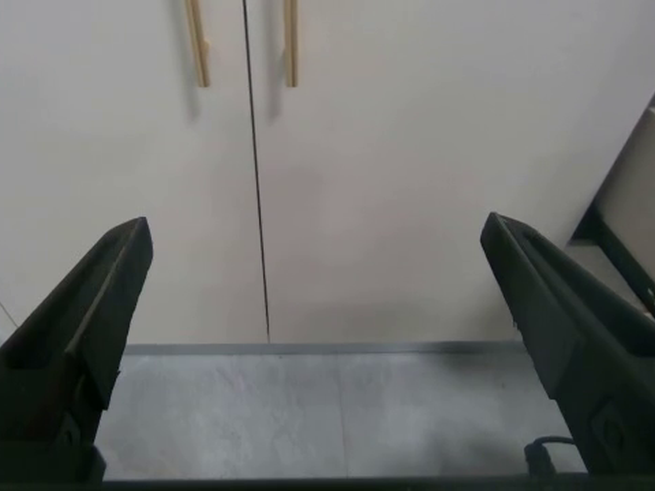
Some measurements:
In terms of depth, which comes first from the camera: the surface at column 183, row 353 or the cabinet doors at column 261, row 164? the cabinet doors at column 261, row 164
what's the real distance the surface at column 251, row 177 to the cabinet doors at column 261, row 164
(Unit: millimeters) 22 millimeters
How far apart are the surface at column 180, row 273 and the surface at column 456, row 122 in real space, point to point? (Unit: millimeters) 404 millimeters
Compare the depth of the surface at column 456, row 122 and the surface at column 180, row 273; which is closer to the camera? the surface at column 456, row 122
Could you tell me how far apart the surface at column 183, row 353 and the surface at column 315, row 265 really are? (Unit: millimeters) 393 millimeters
